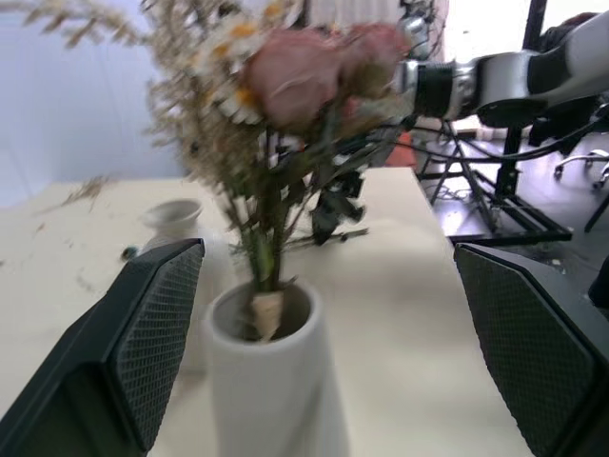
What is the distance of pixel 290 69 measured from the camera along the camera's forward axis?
0.144 m

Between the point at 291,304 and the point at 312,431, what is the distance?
0.063 meters

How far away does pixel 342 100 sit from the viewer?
0.503ft

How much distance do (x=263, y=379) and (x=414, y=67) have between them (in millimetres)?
379

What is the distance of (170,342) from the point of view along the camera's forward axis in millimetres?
78

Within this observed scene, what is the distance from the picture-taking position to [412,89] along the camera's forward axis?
0.420 meters

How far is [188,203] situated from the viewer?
29.7 centimetres

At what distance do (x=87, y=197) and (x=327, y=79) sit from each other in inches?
30.00

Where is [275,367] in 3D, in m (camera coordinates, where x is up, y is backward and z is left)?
(-0.060, -0.165, 0.013)

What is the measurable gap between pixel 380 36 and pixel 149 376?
0.458 feet

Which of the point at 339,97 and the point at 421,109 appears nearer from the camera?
the point at 339,97

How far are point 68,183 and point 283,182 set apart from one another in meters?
0.769

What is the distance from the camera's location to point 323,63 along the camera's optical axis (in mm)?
145

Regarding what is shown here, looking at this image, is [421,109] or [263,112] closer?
[263,112]

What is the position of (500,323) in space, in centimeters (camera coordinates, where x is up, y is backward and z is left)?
(-2.0, -7.9, -4.1)

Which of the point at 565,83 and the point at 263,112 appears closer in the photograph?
the point at 263,112

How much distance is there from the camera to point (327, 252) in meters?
0.496

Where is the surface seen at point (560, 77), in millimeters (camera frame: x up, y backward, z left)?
(147, -355, -246)

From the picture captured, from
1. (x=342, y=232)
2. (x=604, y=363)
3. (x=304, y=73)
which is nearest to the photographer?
(x=604, y=363)

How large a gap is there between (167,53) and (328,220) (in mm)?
351

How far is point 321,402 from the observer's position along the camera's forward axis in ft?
0.597

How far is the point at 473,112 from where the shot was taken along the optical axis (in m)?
0.420

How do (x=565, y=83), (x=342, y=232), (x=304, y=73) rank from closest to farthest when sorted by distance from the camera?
(x=304, y=73) → (x=565, y=83) → (x=342, y=232)
